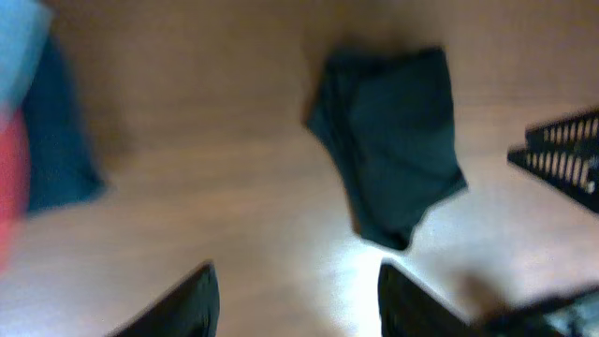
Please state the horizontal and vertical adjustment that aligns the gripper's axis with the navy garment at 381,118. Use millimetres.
To center the navy garment at 381,118 on the tool axis, the gripper moves 87 mm to the right and 23 mm down.
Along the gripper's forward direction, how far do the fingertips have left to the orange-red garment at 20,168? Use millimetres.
122 mm ahead.
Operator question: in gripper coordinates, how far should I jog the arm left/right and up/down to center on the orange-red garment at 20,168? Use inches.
Move the gripper 7.9 in to the left and 0.9 in down.
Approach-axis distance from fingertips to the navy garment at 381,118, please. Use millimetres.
Approx. 247 mm.
